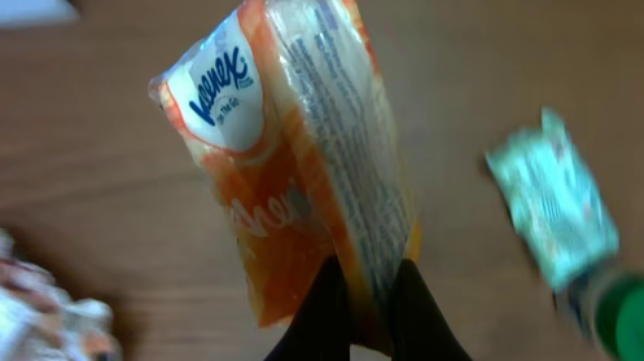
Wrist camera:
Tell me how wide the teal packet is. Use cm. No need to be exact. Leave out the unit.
8

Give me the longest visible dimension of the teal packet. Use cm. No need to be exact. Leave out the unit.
13

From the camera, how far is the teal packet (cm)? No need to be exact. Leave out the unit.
35

